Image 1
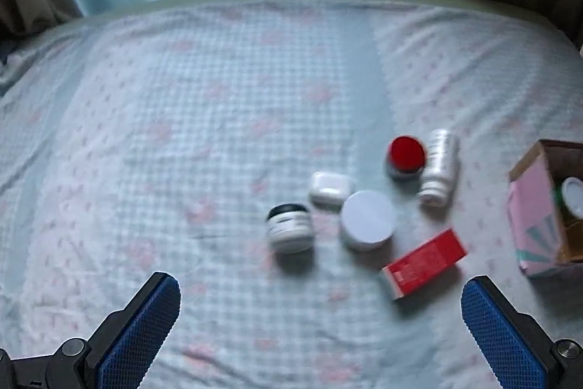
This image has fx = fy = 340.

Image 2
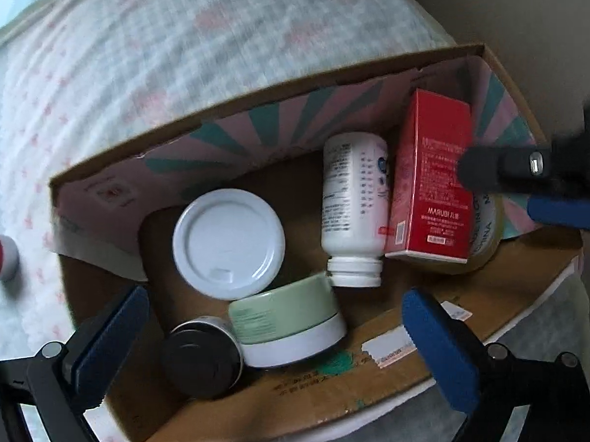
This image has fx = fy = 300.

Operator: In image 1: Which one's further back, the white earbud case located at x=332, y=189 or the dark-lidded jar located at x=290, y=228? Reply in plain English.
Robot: In terms of distance to the camera, between the white earbud case located at x=332, y=189 and the dark-lidded jar located at x=290, y=228 the larger belongs to the white earbud case.
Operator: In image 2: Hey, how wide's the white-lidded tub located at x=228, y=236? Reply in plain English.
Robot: Edge to edge, the white-lidded tub located at x=228, y=236 spans 2.7 inches.
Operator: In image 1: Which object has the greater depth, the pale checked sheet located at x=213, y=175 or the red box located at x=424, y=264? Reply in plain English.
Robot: Between the pale checked sheet located at x=213, y=175 and the red box located at x=424, y=264, the more distant from the lens is the pale checked sheet.
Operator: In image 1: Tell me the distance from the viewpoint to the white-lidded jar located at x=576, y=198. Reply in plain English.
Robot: From the lens, the white-lidded jar located at x=576, y=198 is about 15.7 inches away.
